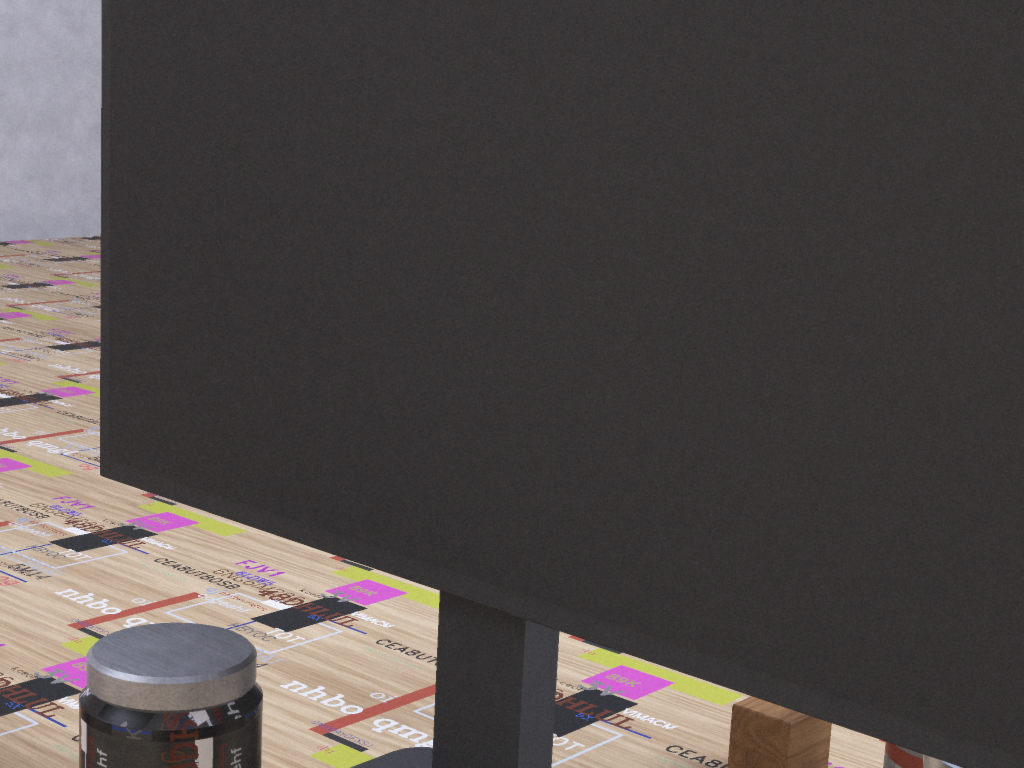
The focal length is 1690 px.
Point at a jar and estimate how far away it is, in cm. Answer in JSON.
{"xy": [171, 699], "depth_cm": 66.1}
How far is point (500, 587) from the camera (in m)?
0.772
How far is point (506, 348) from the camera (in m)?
0.752
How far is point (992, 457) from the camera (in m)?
0.603
